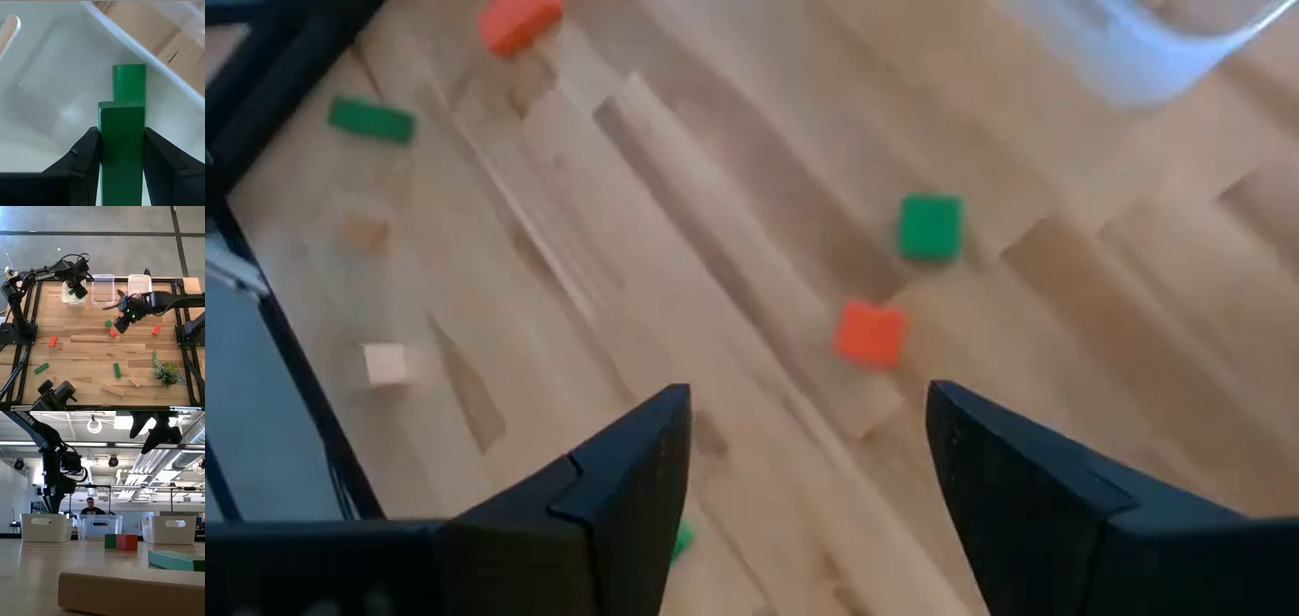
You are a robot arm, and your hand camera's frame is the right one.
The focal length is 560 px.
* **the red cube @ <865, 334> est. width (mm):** 35
